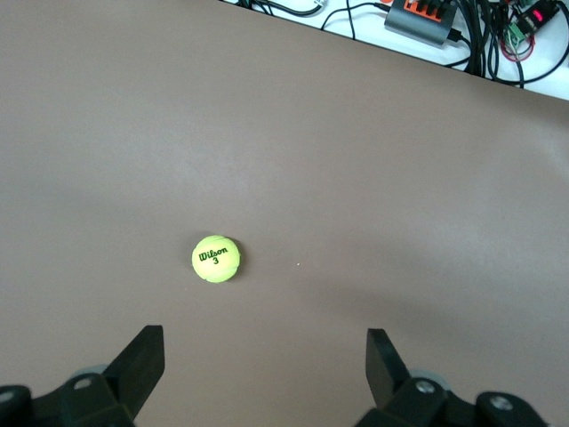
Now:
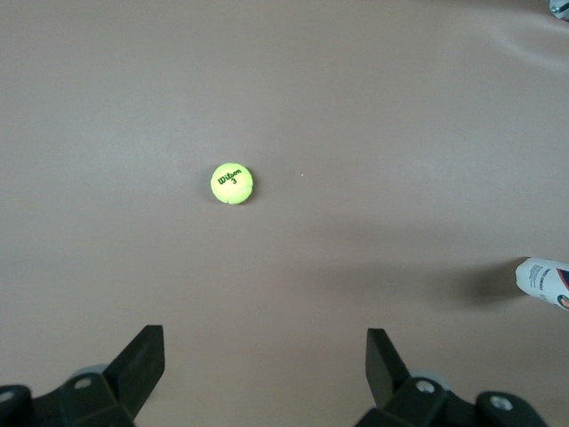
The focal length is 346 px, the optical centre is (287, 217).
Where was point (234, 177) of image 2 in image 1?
[217, 256]
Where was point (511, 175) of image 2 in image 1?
[541, 318]
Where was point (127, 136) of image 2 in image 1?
[120, 180]
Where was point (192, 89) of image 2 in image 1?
[199, 145]
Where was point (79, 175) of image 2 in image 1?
[62, 210]
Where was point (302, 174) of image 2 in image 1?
[298, 263]
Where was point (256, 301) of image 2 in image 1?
[216, 389]
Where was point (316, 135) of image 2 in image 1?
[322, 223]
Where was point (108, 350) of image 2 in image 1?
hidden
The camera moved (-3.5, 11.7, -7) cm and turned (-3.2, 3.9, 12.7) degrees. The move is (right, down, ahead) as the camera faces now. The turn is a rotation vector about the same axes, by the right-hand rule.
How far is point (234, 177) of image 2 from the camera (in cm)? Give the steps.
Same point in image 1: (217, 256)
Lens distortion: small
With the camera's turn undone = (217, 256) rotated by (3.2, -3.9, -12.7) degrees = (201, 254)
Disparity in y = 254 - 177 = 77 px
Pixels from centre = 254 - 217 = 37 px
Depth = (focal length × move down - pixels from centre × move ahead) / disparity = (346 × 11.7 - 37 × (-7)) / 77 = (4048.2 - (-259)) / 77 = 4307.2 / 77 = 55.9 cm
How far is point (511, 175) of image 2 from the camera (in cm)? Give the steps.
Same point in image 1: (541, 318)
Lens distortion: small
With the camera's turn undone = (541, 318) rotated by (3.2, -3.9, -12.7) degrees = (517, 241)
Disparity in y = 241 - 175 = 66 px
Pixels from centre = 241 - 217 = 24 px
Depth = (focal length × move down - pixels from centre × move ahead) / disparity = (346 × 11.7 - 24 × (-7)) / 66 = (4048.2 - (-168)) / 66 = 4216.2 / 66 = 63.9 cm
